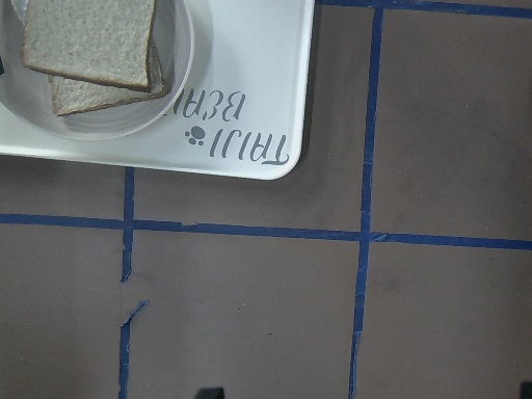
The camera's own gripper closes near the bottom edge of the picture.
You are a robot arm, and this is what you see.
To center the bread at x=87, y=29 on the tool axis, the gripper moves 24 cm to the left and 20 cm up.
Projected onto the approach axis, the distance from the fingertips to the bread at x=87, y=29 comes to 30 cm.
